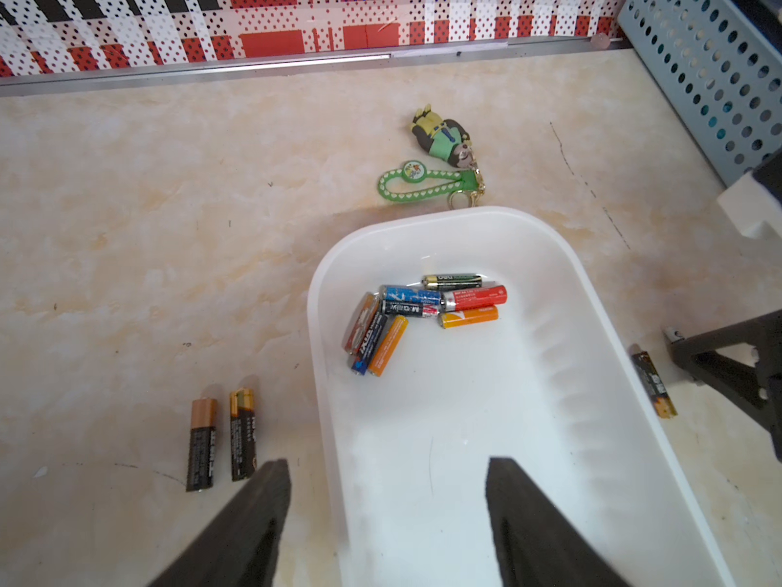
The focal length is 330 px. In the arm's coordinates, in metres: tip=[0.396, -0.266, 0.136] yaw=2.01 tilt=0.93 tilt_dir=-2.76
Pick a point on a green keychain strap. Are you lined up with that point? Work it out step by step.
Green keychain strap: pixel (413, 172)
Where the gripper would land if lowered straight down: (372, 469)
Offset right in the picture: about 0.034 m
Offset up in the picture: about 0.221 m
Picture right, in the arm's axes = (cos(yaw), sin(yaw)) = (cos(2.01), sin(2.01)) = (-0.425, 0.905)
Picture up, in the arm's axes = (-sin(yaw), cos(yaw)) = (-0.905, -0.425)
Move = offset right * picture right + offset up * picture up = 0.034 * (-0.425, 0.905) + 0.221 * (-0.905, -0.425) = (-0.214, -0.063) m
Target = tip + move = (0.396, -0.266) + (-0.214, -0.063) = (0.182, -0.329) m
Distance to move = sqrt((-0.214)^2 + (-0.063)^2) = 0.223 m
Lined up (within 0.02 m)? 0.223 >= 0.02, so no
